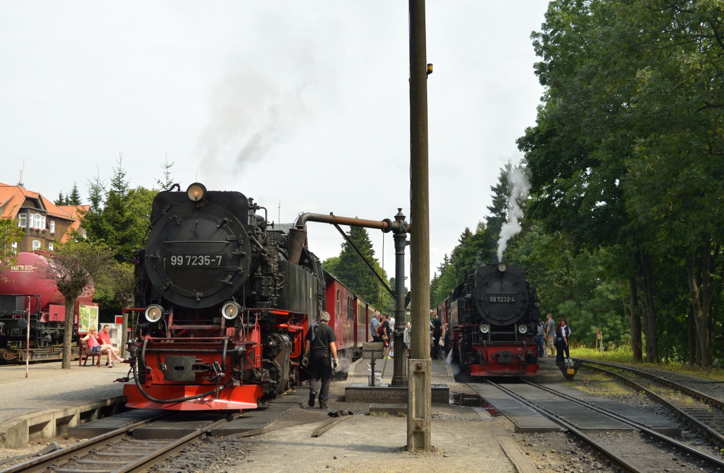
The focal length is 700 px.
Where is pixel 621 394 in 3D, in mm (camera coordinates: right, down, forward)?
(5478, 3335, 14852)

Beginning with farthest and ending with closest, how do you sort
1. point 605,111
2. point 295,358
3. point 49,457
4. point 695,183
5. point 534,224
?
point 534,224, point 605,111, point 695,183, point 295,358, point 49,457

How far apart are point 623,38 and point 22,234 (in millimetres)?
18466

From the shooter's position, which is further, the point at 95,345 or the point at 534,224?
the point at 534,224

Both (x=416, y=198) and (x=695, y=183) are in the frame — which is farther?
(x=695, y=183)

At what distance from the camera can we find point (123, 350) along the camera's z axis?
24.7m

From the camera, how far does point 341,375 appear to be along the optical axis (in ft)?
65.1

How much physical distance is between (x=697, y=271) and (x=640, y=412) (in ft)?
43.5

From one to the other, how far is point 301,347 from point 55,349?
13.1m

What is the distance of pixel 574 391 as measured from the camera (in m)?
15.2

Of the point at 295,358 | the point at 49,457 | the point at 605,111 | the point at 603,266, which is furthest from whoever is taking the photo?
the point at 603,266

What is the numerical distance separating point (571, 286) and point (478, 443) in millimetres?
36673

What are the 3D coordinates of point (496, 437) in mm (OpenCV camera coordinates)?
(1703, 2553, 8914)

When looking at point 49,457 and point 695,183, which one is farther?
point 695,183

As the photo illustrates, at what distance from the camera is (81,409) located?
10117 mm

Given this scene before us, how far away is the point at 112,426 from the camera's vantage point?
9312 mm

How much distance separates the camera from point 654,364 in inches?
928

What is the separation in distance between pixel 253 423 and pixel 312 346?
93.7 inches

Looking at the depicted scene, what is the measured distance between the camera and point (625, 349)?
34625mm

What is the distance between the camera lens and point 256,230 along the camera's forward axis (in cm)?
1100

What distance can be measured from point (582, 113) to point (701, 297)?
6847mm

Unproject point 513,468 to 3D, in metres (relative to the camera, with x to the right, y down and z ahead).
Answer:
(1.51, 2.31, 7.00)

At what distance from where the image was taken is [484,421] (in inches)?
413
